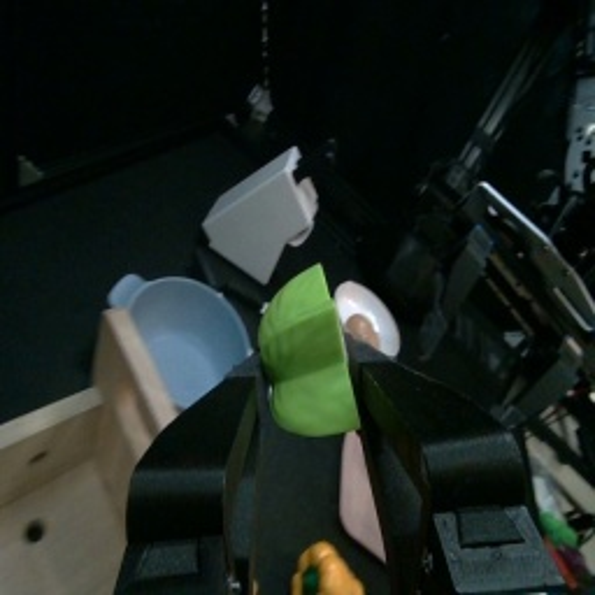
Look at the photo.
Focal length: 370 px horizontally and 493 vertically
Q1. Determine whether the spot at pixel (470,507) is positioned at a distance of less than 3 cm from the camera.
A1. No.

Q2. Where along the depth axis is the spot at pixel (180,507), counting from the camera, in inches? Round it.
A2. Around 3 in.

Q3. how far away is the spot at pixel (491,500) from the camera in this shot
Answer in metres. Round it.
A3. Around 0.07 m.

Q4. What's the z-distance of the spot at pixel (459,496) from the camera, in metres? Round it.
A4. Around 0.07 m.

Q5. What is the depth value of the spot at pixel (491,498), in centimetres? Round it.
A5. Around 7 cm.

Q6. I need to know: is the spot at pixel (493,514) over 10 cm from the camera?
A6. No.

